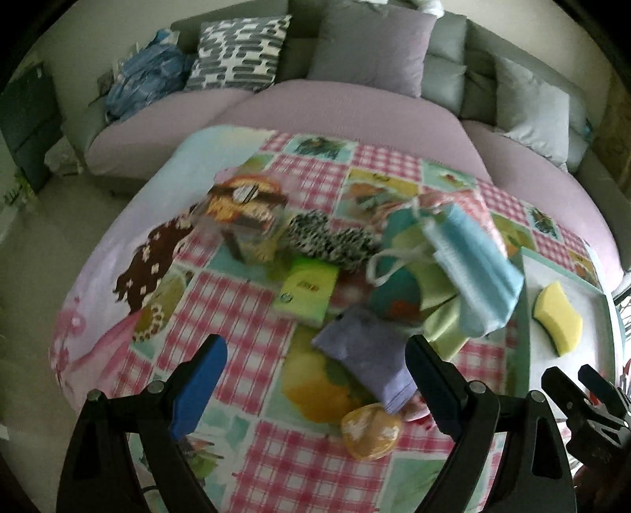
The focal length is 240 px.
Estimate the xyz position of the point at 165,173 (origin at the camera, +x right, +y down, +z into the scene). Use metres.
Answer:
(-0.279, -0.183, 0.363)

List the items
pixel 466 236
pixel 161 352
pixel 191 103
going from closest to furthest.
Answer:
1. pixel 466 236
2. pixel 161 352
3. pixel 191 103

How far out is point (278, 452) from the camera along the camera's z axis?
0.163m

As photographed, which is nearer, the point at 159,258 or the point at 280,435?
the point at 280,435

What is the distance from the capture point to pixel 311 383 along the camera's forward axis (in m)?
0.199

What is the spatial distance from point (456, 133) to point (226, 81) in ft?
2.735

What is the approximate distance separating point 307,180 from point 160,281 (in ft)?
0.808

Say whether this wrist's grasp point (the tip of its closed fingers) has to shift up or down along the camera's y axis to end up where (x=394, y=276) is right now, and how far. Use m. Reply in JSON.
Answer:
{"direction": "up", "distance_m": 0.031}

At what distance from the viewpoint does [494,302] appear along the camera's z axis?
131 millimetres

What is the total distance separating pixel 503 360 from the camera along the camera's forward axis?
0.657ft

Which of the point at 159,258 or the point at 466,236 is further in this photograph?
the point at 159,258

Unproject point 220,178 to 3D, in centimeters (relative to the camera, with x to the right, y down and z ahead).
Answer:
(-15.0, -14.7, 34.5)

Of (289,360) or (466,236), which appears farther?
(289,360)

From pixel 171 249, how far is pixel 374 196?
286 mm

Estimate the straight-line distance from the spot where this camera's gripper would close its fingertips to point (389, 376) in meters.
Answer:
0.089

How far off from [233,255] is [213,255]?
1.27 inches

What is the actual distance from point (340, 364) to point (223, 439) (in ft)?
0.424

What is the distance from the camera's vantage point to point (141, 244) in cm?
26.8

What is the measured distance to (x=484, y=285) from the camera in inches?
5.33

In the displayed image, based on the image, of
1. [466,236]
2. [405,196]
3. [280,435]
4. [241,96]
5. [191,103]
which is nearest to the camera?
[466,236]

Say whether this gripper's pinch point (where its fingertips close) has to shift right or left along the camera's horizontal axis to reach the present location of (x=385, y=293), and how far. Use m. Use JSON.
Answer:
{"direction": "right", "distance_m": 0.059}

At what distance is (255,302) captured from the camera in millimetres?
240

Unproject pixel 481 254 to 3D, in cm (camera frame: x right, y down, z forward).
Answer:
(11.6, -1.2, 13.8)

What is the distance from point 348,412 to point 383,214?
0.220m

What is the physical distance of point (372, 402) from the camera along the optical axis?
189 mm

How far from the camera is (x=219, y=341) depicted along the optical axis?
103mm

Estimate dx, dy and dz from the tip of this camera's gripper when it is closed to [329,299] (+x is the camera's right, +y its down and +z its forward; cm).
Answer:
(1.4, -0.9, 8.9)
